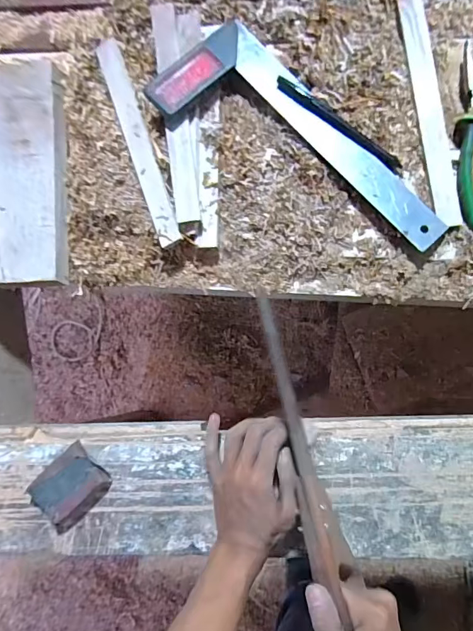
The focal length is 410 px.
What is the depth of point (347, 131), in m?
0.410
